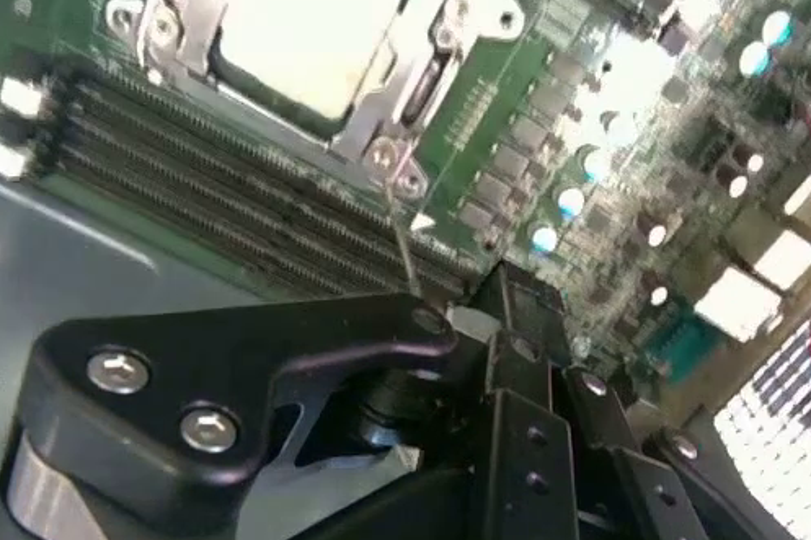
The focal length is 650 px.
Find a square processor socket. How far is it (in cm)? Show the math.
Pixel: (310, 12)
Endpoints: (226, 13), (383, 41)
Size in the image = sqrt((383 - 226)**2 + (41 - 13)**2) = 159 px
Actual size ~ 4.4 cm
Depth = focal length * actual size / size in the image = 650 * 4.4 / 159 = 18.0 cm
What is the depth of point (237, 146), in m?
0.202
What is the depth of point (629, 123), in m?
0.193
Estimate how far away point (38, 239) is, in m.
0.199
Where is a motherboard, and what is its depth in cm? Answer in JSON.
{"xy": [310, 119], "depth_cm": 19.6}
